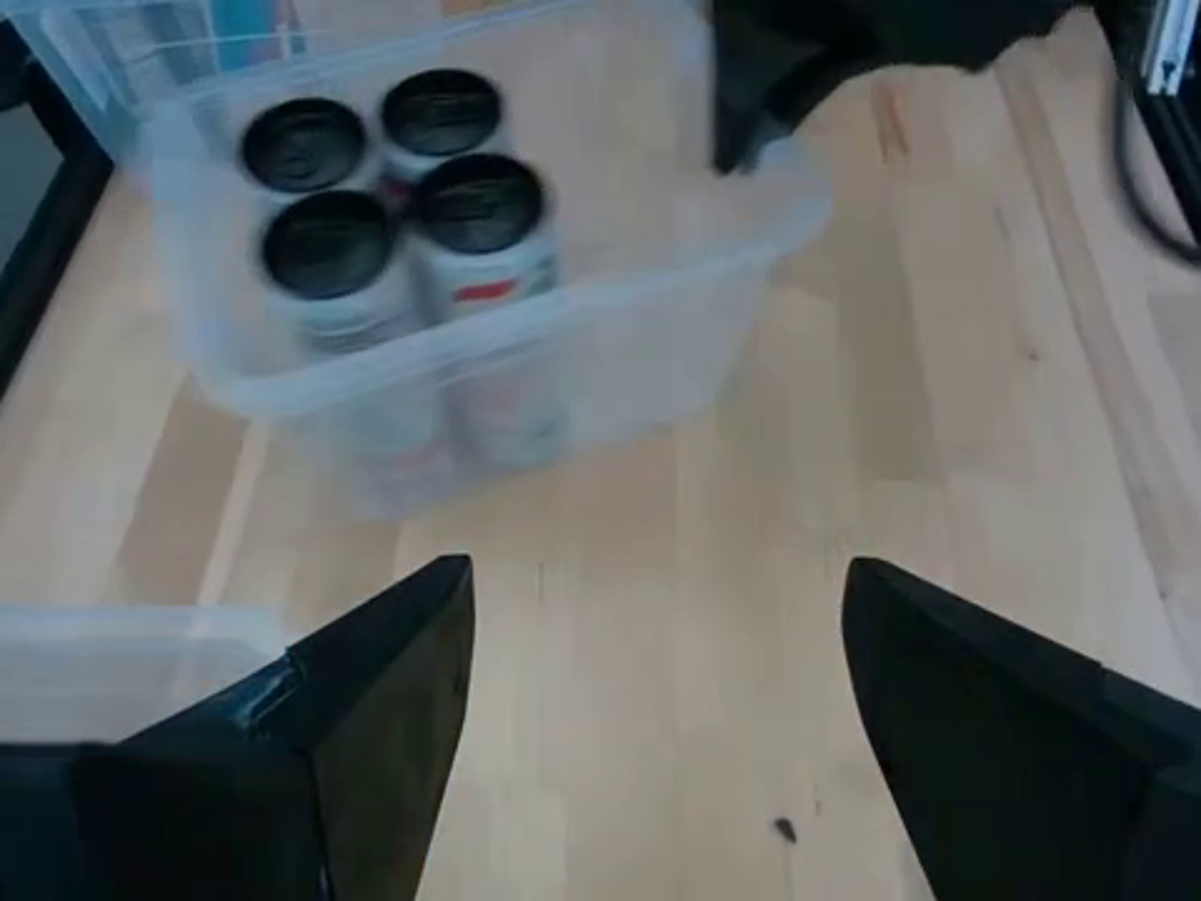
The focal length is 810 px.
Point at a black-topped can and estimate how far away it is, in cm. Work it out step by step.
Location: (311, 153)
Opposite edges: (240, 155), (369, 139)
Size in pixels = √((369 - 240)² + (155 - 139)²) = 130 px
Physical size ≈ 5.0 cm
Distance from the camera = focal length · physical size / size in pixels = 810 · 5.0 / 130 = 31.2 cm
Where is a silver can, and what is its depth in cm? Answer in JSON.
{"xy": [484, 211], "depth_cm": 30.7}
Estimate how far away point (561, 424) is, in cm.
40.1
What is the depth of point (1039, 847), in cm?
6.7
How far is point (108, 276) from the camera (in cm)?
50.8
